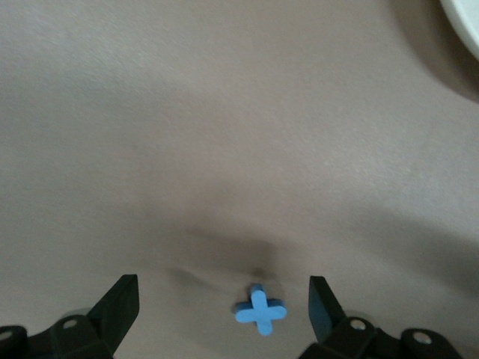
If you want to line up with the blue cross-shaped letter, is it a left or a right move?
Right
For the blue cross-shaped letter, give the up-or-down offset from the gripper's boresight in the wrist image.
0.014 m down
